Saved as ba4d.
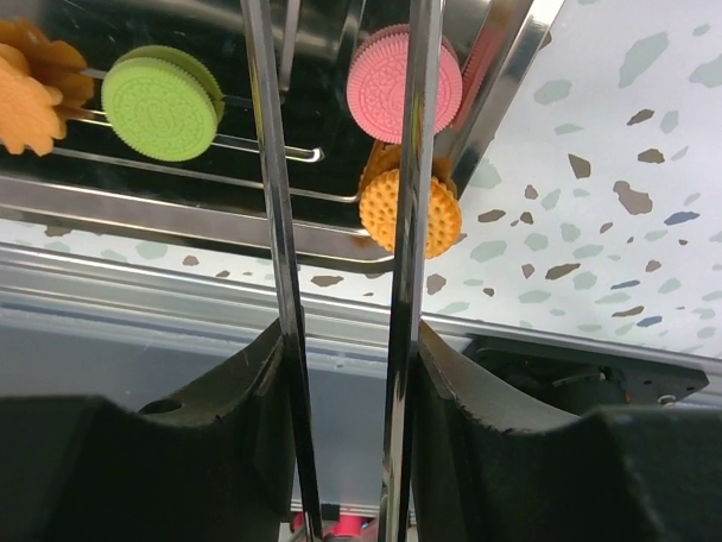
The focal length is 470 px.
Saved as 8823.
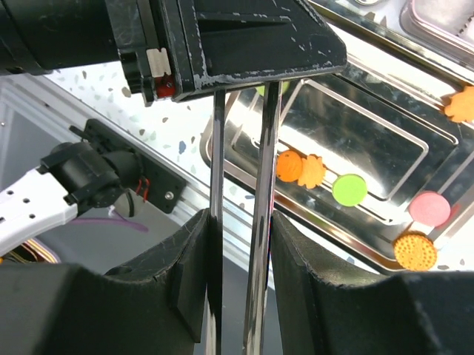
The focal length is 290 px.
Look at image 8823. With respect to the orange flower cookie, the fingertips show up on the left side of the frame.
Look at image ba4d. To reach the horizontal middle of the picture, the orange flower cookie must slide right.
